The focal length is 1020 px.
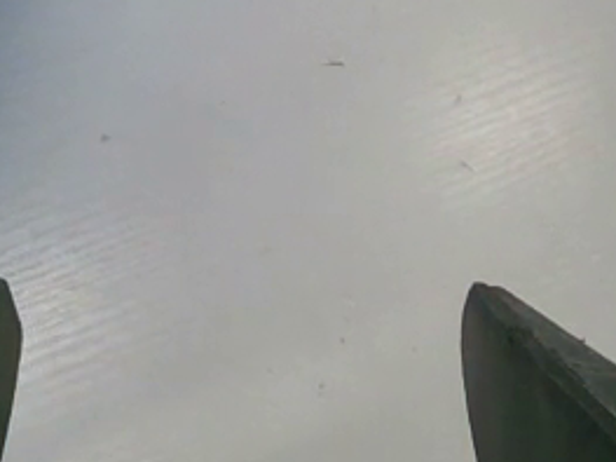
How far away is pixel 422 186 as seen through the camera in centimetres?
37.7

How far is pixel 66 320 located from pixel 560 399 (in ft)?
0.834

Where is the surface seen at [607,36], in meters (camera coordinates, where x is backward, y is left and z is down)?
(-0.415, -0.122, -0.079)

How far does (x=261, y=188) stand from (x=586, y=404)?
0.879 feet

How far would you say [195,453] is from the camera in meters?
0.334

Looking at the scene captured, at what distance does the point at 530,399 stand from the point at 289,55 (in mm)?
277

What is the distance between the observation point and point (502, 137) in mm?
391

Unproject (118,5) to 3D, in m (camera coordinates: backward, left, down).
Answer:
(-0.357, 0.068, -0.080)

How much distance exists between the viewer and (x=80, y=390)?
1.075 ft

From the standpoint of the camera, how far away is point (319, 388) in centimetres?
35.1

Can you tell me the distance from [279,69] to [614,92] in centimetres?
13.9

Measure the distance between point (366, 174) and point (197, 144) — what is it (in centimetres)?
6.3

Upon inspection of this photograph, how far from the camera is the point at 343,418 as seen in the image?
351 millimetres

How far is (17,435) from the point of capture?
31.9 cm

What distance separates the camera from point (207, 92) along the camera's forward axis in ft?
1.182

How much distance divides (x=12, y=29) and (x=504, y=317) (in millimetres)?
264

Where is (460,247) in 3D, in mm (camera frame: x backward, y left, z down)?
(-377, -56, 6)

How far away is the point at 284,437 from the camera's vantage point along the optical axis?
1.128ft
